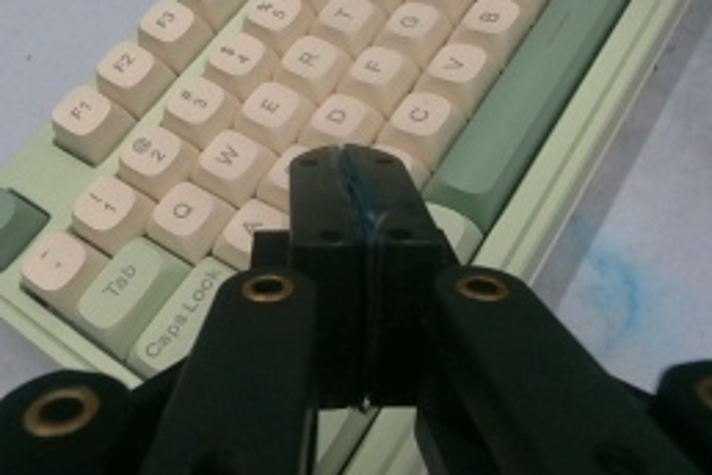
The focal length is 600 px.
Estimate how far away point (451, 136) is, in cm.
15.1
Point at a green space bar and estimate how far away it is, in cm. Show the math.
Location: (478, 175)
Endpoints: (527, 38), (583, 73)
Apparent span = sqrt((583 - 527)^2 + (73 - 38)^2) = 66 px
Real span ≈ 1.7 cm
Distance from the camera = focal length * real span / apparent span = 600 * 1.7 / 66 = 15.5 cm
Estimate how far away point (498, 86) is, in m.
0.155
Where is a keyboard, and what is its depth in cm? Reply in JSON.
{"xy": [440, 34], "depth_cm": 16.7}
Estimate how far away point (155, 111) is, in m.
0.173
